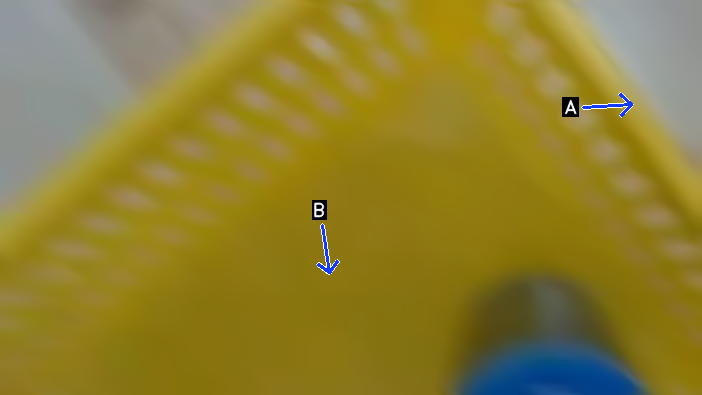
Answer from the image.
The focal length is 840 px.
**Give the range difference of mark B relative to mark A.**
Just about 6.6cm.

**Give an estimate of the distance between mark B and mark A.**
Roughly 8.6cm.

